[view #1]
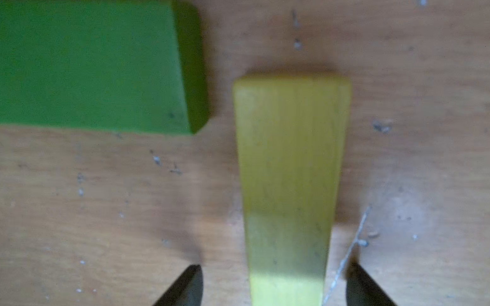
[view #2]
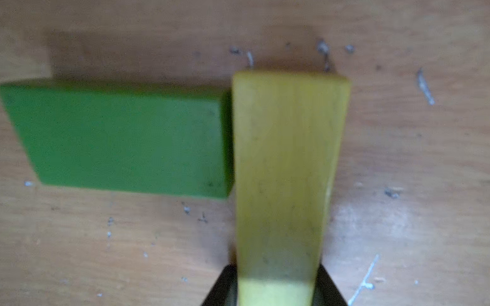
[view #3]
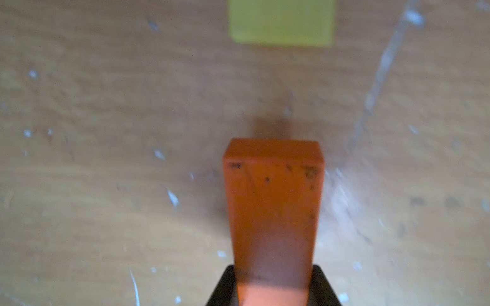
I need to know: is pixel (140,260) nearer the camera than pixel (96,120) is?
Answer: No
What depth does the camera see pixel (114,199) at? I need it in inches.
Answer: 4.1 inches
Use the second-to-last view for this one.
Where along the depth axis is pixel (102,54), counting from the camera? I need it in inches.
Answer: 2.7 inches
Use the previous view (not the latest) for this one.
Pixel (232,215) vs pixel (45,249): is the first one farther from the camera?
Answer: No
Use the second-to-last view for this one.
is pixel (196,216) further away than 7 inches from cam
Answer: No
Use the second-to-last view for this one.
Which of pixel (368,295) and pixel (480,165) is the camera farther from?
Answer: Pixel (368,295)
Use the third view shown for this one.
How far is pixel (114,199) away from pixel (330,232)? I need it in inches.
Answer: 4.0 inches
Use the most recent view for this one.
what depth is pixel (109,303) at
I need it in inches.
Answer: 5.5 inches
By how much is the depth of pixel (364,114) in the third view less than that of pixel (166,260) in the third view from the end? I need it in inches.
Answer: 1.1 inches
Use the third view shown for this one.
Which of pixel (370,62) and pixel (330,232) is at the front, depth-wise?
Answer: Pixel (370,62)
